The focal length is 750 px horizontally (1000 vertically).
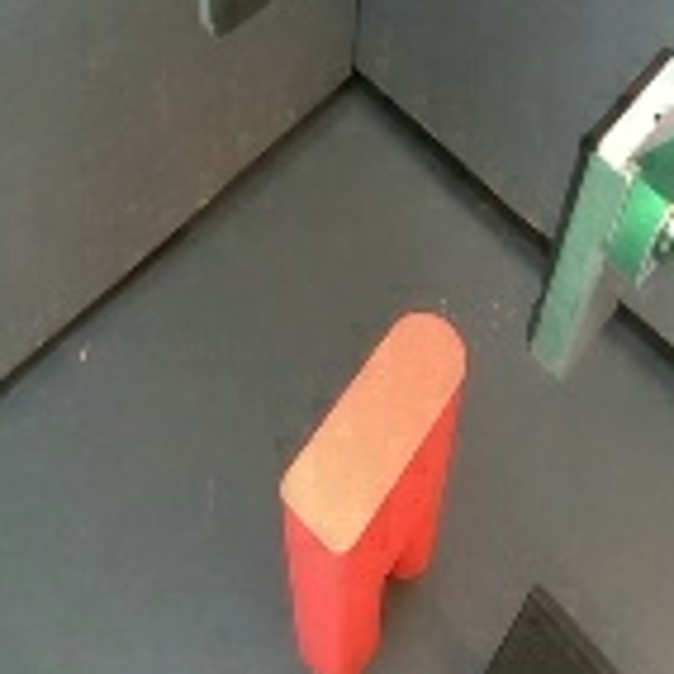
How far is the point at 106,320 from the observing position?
344 mm

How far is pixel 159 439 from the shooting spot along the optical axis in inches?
12.53

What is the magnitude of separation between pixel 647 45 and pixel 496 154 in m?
0.08

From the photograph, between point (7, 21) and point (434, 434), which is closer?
point (434, 434)

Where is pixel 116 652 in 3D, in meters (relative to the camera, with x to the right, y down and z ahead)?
(-0.082, 0.088, 0.280)

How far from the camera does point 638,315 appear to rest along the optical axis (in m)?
0.33

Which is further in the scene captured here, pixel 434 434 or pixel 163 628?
pixel 163 628

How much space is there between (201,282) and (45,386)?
78 millimetres

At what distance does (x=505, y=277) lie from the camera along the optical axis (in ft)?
1.16

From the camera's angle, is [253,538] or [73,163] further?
[73,163]

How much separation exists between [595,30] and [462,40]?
0.213 ft

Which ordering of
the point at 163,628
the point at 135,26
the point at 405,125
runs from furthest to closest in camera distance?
the point at 405,125
the point at 135,26
the point at 163,628

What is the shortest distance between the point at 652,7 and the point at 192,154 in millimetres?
219

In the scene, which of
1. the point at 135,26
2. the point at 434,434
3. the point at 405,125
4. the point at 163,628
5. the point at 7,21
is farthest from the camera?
the point at 405,125

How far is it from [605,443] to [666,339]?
46mm

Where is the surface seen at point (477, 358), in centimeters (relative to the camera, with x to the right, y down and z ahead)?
(6.3, 0.7, 33.5)

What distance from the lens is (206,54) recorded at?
360mm

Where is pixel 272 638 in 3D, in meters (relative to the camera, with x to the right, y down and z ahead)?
(-0.024, 0.084, 0.282)

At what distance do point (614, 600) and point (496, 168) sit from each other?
16.2 cm

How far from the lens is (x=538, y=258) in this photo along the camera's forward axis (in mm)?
360

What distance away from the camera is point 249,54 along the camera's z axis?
372 mm

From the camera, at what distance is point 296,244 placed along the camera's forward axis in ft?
1.19

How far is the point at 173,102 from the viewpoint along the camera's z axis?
354mm
